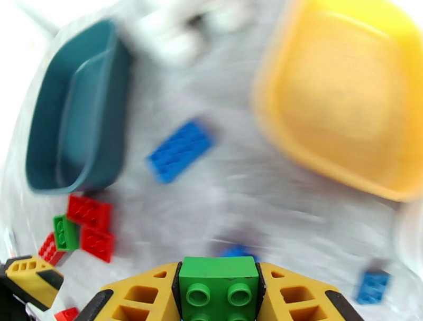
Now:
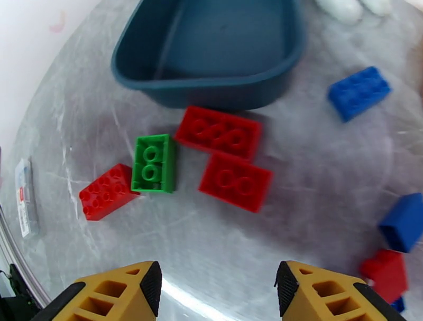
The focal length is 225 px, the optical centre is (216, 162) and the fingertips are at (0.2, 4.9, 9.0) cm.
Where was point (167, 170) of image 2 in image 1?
[69, 236]
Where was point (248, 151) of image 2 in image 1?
[98, 223]
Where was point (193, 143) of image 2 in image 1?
[75, 219]
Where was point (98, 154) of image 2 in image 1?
[43, 224]
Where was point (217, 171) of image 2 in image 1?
[86, 237]
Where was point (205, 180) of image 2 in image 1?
[82, 243]
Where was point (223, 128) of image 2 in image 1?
[86, 208]
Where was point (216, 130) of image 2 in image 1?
[83, 210]
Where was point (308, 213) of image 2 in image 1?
[148, 260]
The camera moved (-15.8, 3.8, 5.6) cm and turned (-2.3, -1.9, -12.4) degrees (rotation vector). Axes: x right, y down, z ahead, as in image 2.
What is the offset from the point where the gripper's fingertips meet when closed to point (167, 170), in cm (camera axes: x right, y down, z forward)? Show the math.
In image 1: (69, 236)
Lens distortion: too large to triangulate
Estimated depth ~ 17.8 cm
Right of the camera = (x - centre x) * depth / focal length = (167 - 216) * 17.8 / 225 = -3.9 cm
Down from the camera = (y - centre y) * depth / focal length = (170 - 162) * 17.8 / 225 = 0.6 cm
From the fingertips = (right, down, depth) - fingertips = (-3.9, 0.6, 17.8) - (0.2, 4.9, 9.0) = (-4.1, -4.3, 8.8) cm
Would the fingertips close on that exact spot? no
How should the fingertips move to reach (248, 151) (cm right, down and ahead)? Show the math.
In image 1: (98, 223)
Lens distortion: too large to triangulate
Estimated depth ~ 16.6 cm
Right of the camera = (x - centre x) * depth / focal length = (248 - 216) * 16.6 / 225 = 2.4 cm
Down from the camera = (y - centre y) * depth / focal length = (151 - 162) * 16.6 / 225 = -0.8 cm
From the fingertips = (right, down, depth) - fingertips = (2.4, -0.8, 16.6) - (0.2, 4.9, 9.0) = (2.2, -5.7, 7.6) cm
Would the fingertips close on that exact spot? no
